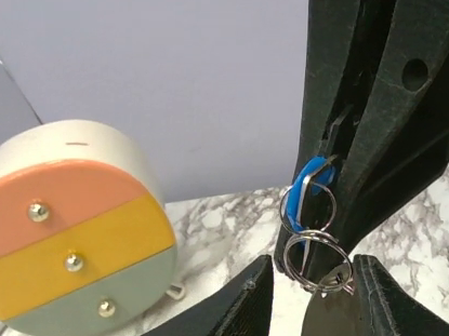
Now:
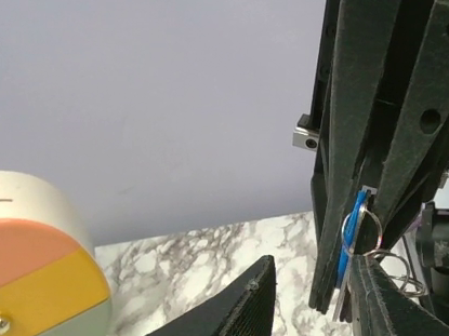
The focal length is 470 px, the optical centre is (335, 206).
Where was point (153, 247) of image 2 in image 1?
[220, 205]
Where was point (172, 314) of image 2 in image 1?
[235, 268]
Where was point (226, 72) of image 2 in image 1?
[295, 25]
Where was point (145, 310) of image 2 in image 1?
[209, 263]
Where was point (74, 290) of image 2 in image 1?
[141, 234]
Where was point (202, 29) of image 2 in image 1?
out of view
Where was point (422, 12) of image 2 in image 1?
moved
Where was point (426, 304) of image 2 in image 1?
out of view
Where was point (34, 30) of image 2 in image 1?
out of view
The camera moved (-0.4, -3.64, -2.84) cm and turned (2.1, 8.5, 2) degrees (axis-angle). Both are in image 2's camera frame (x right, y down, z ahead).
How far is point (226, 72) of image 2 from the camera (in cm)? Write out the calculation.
In image 1: (295, 25)
Lens distortion: small
Without the rotation = (295, 25) rotated by (-2.1, -8.5, -2) degrees = (218, 43)
Disparity in y = 43 - 72 = -29 px
Pixels from centre = 43 - 206 = -163 px
Depth = (focal length × move down - pixels from centre × move ahead) / disparity = (470 × (-3.64) - (-163) × (-2.84)) / (-29) = (-1710.8 - 462.92) / (-29) = -2173.72 / (-29) = 75.0 cm
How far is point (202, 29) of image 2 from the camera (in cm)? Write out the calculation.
In image 1: out of view, so can't triangulate
Depth ≈ 70.3 cm
